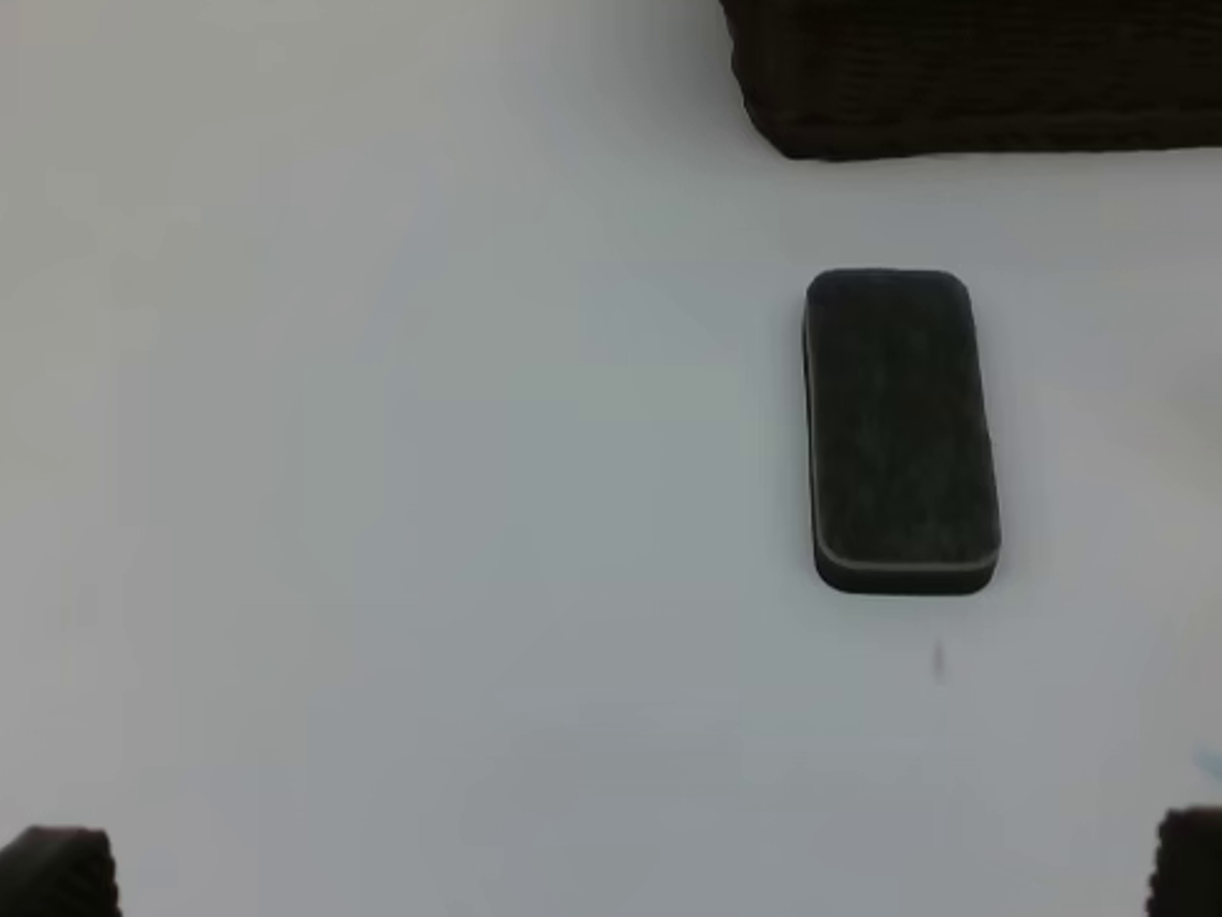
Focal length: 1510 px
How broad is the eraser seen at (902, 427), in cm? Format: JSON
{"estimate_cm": 5.1}
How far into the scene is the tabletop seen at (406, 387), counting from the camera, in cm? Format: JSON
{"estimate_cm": 47.2}
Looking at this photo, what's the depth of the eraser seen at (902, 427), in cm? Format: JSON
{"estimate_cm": 43.9}
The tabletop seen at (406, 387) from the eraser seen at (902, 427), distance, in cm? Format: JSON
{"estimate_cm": 15.2}
